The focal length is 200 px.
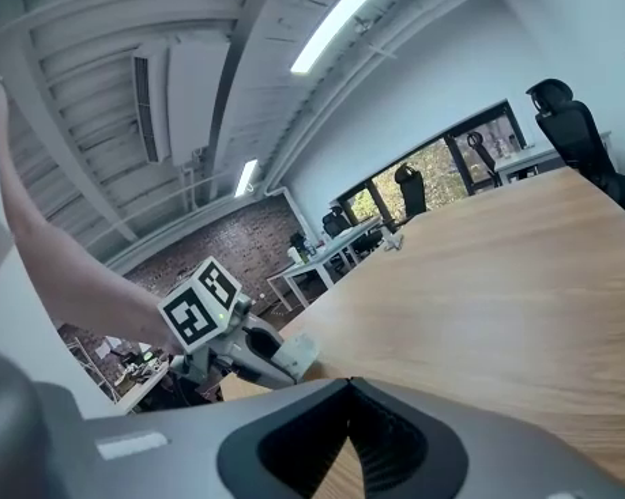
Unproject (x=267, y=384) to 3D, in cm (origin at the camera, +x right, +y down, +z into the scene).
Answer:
(-6.4, 16.9, 23.2)

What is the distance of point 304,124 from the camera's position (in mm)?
2918

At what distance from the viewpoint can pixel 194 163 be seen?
274.8 cm

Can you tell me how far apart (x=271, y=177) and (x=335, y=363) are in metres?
4.350

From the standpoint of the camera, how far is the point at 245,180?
345.5cm

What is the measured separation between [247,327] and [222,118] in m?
2.645

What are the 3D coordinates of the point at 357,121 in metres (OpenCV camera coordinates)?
(0.622, -2.000, 2.949)

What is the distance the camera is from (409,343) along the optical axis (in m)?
0.239

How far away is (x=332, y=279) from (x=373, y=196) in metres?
1.711

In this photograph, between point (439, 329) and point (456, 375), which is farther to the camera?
point (439, 329)

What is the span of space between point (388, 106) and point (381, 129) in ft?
1.145

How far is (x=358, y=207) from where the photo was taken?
399.2cm

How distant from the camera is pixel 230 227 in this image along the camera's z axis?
4.511 metres

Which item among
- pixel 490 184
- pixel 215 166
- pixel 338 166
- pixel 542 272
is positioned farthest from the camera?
pixel 338 166

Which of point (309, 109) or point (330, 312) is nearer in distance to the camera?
point (330, 312)

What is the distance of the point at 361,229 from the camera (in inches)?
82.17

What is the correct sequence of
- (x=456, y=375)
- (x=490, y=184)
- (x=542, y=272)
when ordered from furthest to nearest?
(x=490, y=184) > (x=542, y=272) > (x=456, y=375)

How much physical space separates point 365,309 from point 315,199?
4.357 metres

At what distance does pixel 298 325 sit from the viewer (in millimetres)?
542

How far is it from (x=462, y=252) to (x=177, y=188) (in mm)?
4090

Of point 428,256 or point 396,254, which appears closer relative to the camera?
point 428,256

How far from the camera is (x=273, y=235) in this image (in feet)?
15.990

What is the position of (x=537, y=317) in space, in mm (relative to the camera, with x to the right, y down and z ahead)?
(241, 66, 135)
